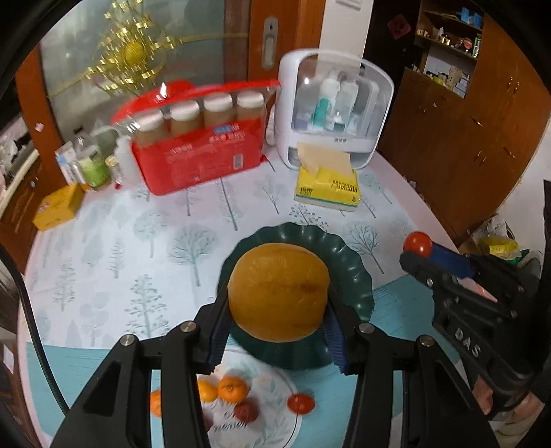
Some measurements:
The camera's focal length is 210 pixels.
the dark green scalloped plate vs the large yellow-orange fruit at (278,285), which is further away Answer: The dark green scalloped plate
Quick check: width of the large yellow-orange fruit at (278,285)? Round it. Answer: Approx. 5 centimeters
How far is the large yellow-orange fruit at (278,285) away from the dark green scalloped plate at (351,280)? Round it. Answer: Approx. 28 centimeters
